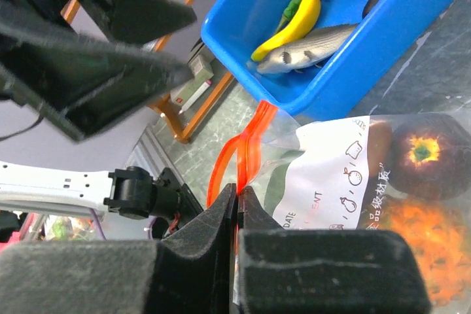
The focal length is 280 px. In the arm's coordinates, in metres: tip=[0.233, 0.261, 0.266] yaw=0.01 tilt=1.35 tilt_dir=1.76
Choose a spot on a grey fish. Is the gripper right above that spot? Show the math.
Grey fish: pixel (296, 55)
Spot straight below the gripper: (385, 241)
Error right in the picture ≈ -0.065 m
Error up in the picture ≈ 0.283 m
Picture right, in the arm's axes = (cos(yaw), sin(yaw)) = (cos(0.01), sin(0.01)) = (1.000, 0.010)
Picture up, in the arm's axes = (-sin(yaw), cos(yaw)) = (-0.010, 1.000)
Move = error right · picture right + error up · picture up = -0.065 · (1.000, 0.010) + 0.283 · (-0.010, 1.000) = (-0.068, 0.282) m
Goal = tip + move = (0.233, 0.261) + (-0.068, 0.282) = (0.165, 0.543) m
Distance to move = √((-0.068)² + 0.282²) = 0.290 m
Lined up (within 0.02 m)? 0.290 ≥ 0.02, so no
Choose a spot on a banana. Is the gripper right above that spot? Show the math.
Banana: pixel (301, 23)
Spot straight below the gripper: (385, 241)
Error right in the picture ≈ -0.054 m
Error up in the picture ≈ 0.355 m
Picture right, in the arm's axes = (cos(yaw), sin(yaw)) = (cos(0.01), sin(0.01)) = (1.000, 0.010)
Picture up, in the arm's axes = (-sin(yaw), cos(yaw)) = (-0.010, 1.000)
Move = error right · picture right + error up · picture up = -0.054 · (1.000, 0.010) + 0.355 · (-0.010, 1.000) = (-0.058, 0.354) m
Goal = tip + move = (0.233, 0.261) + (-0.058, 0.354) = (0.175, 0.615) m
Distance to move = √((-0.058)² + 0.354²) = 0.359 m
Lined up (within 0.02 m)? 0.359 ≥ 0.02, so no
